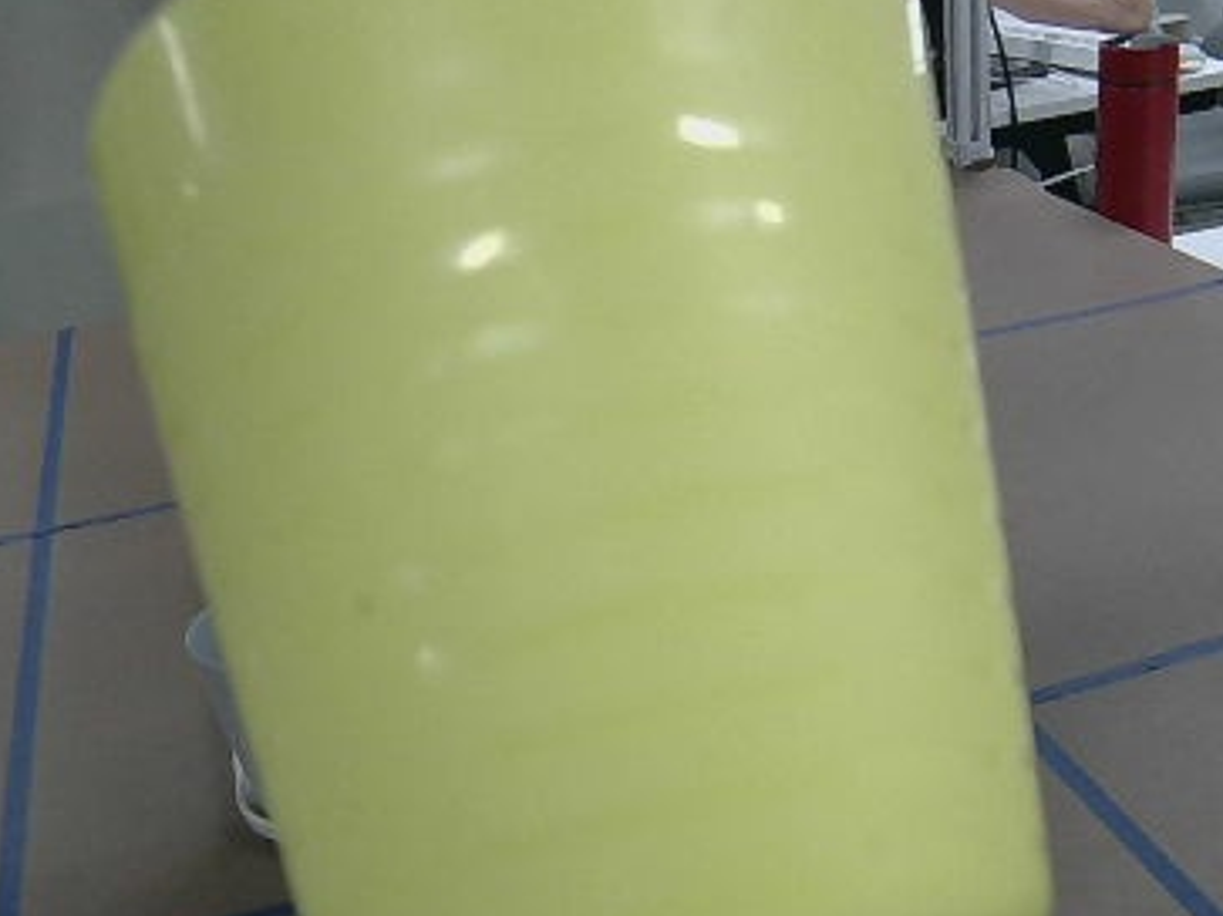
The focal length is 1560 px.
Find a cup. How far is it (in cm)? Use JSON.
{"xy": [577, 436], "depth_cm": 13.0}
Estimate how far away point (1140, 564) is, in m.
0.754
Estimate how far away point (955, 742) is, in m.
0.136
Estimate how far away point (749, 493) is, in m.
0.132
